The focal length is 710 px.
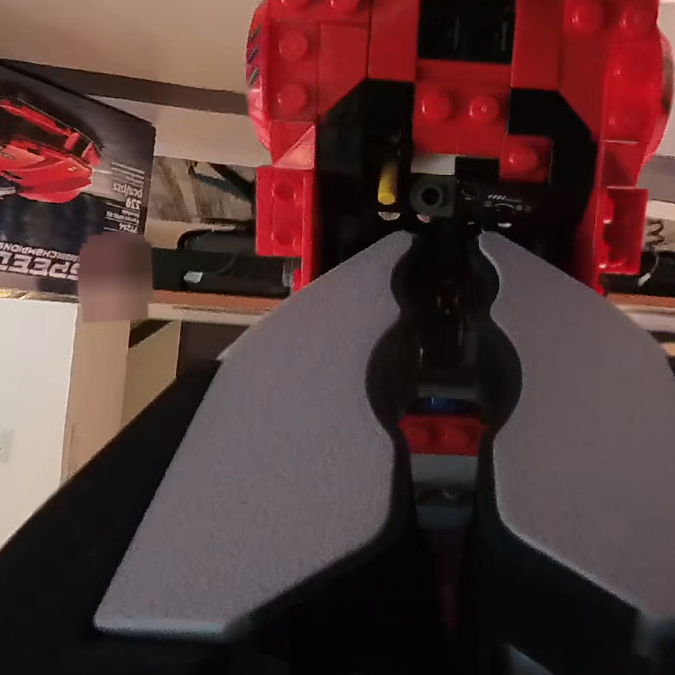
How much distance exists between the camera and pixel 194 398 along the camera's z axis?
9.4 cm

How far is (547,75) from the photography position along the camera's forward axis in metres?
0.11

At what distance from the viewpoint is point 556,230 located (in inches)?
4.91

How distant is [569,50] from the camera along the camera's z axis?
0.11m

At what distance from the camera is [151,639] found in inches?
2.71

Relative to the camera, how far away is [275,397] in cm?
9.2
